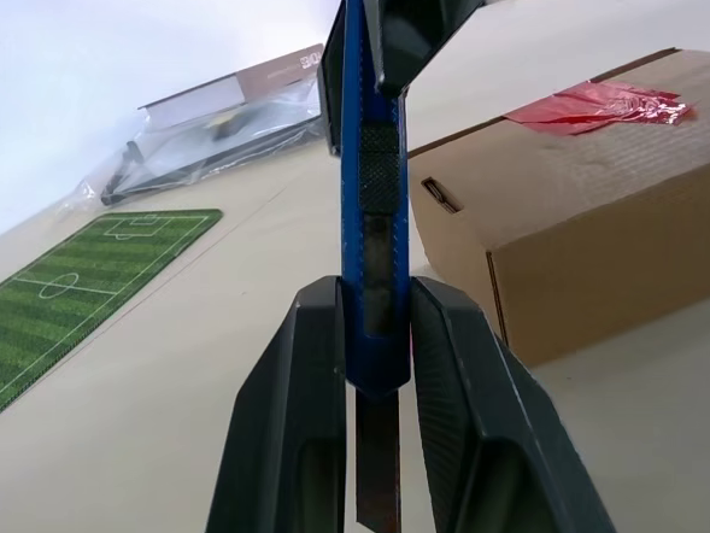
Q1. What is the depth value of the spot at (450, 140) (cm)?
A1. 21.9

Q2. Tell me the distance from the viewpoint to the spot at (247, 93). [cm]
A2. 62.4

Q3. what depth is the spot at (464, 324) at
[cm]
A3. 7.3

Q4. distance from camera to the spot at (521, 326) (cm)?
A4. 15.2

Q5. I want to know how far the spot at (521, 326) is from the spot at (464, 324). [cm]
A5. 8.7

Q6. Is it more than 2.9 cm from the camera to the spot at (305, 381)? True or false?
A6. True.

